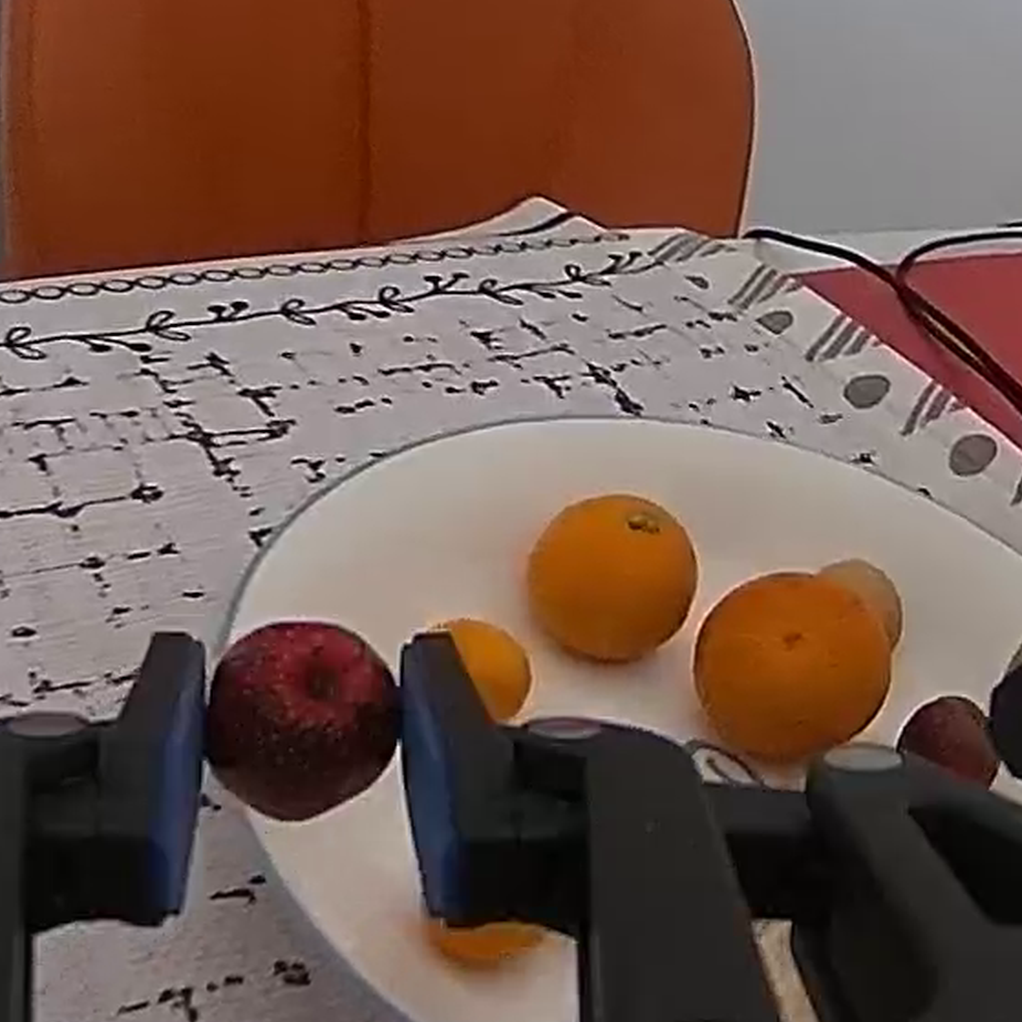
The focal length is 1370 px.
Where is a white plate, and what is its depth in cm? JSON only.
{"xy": [419, 538], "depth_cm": 29.9}
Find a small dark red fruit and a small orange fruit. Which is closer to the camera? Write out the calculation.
Small dark red fruit: pixel (298, 719), depth ≈ 13.3 cm
Small orange fruit: pixel (613, 571), depth ≈ 29.0 cm
Depths: 13.3 < 29.0
Closer to the camera: small dark red fruit
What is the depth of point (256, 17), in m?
0.70
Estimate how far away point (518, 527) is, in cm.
31.1
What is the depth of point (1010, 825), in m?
0.08
